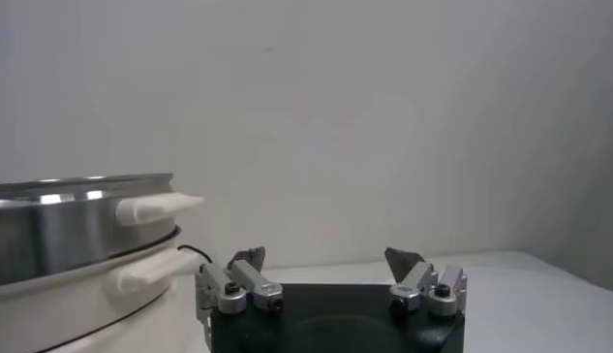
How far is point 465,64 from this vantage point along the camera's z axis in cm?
58.9

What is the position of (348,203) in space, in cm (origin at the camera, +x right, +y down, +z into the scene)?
(8.3, 5.3, 62.9)

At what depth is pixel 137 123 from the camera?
59.6 centimetres

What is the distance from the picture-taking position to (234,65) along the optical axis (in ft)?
1.942

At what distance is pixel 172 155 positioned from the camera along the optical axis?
61.2 cm

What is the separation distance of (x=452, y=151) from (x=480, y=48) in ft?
0.648

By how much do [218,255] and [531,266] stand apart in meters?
0.574

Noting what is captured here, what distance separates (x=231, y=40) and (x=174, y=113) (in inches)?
6.82

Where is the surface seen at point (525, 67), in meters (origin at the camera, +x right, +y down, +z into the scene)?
(0.413, -0.205, 0.587)

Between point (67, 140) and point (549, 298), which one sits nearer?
point (549, 298)

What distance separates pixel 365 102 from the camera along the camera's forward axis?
0.601 meters

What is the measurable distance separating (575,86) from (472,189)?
269mm

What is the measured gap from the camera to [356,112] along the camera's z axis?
603 millimetres

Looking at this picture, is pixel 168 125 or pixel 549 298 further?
pixel 168 125

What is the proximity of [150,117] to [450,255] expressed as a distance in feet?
2.112

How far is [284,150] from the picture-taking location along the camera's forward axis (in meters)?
0.614

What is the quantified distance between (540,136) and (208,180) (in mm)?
652

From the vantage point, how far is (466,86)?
594 millimetres

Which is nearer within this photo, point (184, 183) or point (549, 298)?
point (549, 298)

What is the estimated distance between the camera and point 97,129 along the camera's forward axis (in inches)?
23.27

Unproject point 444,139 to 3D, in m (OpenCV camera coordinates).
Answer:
(0.266, -0.072, 0.608)
